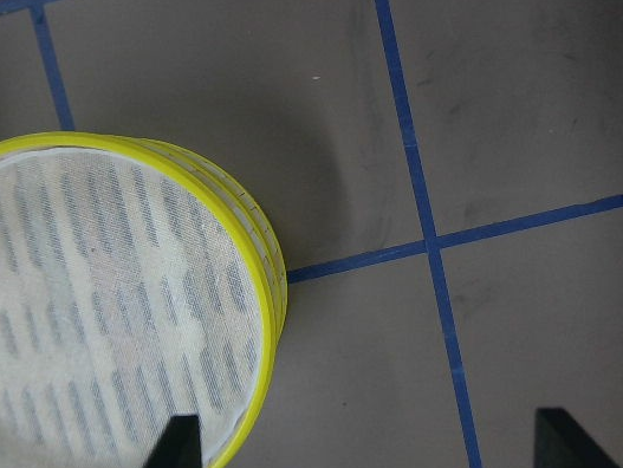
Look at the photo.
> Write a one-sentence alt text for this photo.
A round object with a yellow rim and a white, grey-striped face sits on a grey surface crossed by blue lines.
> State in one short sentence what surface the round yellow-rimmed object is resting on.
The round yellow-rimmed object is on a grey surface marked with blue lines.
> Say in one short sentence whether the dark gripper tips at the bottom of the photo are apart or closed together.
The gripper tips are spread apart.
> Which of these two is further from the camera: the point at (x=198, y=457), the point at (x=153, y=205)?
The point at (x=153, y=205).
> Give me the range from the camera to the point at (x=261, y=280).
293 mm.
